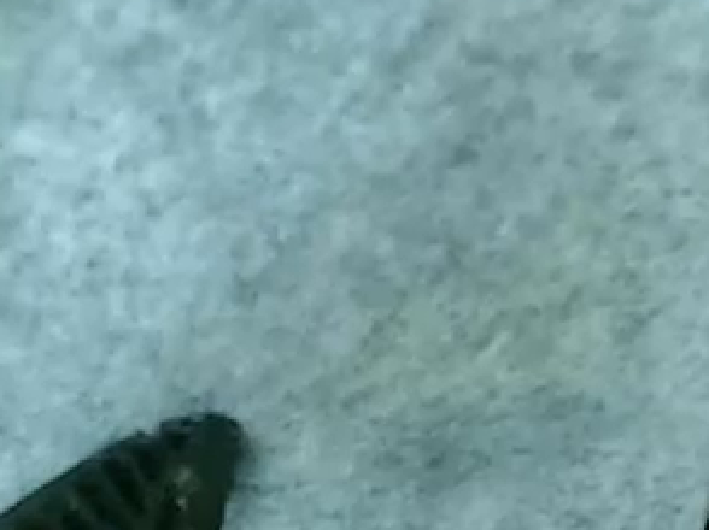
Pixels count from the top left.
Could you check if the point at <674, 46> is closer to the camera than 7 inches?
yes
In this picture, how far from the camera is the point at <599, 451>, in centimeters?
12.6
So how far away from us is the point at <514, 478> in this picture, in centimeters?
12.5
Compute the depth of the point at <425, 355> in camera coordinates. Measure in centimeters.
10.9
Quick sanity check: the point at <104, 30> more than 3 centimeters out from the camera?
yes
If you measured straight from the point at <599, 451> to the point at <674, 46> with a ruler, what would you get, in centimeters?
5.1
